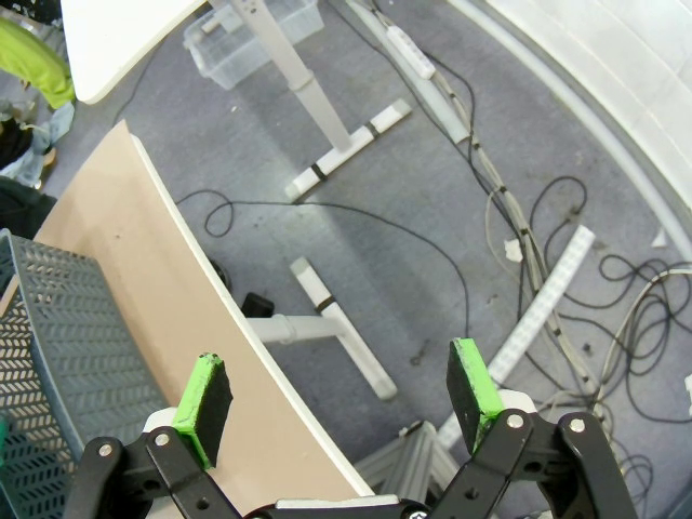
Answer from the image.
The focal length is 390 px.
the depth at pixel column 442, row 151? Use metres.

1.191 m

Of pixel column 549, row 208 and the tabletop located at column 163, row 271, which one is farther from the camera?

pixel column 549, row 208

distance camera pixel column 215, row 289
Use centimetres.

34.0 cm

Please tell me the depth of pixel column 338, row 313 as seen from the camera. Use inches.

46.6 in

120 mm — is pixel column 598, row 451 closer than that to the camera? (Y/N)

Y

